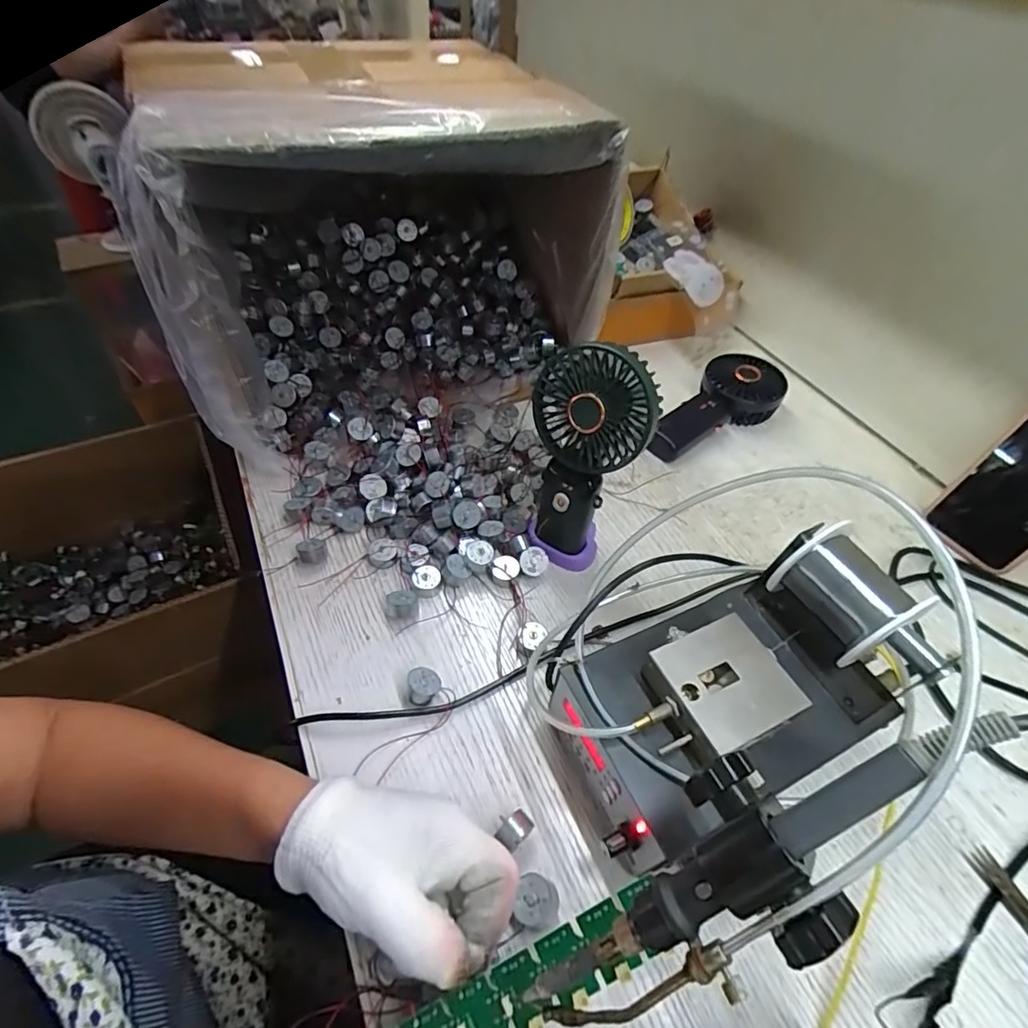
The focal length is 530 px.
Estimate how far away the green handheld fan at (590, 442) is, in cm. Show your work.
Opposite edges: (631, 351), (536, 543)
True span ≈ 16.6 cm
Apparent span = √((631 - 536)² + (543 - 351)²) = 214 px
Depth = focal length × true span / apparent span = 530 × 16.6 / 214 = 41.1 cm
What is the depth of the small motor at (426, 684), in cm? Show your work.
Opposite edges: (423, 666), (423, 707)
True span ≈ 2.8 cm
Apparent span = 707 - 666 = 41 px
Depth = focal length × true span / apparent span = 530 × 2.8 / 41 = 36.2 cm
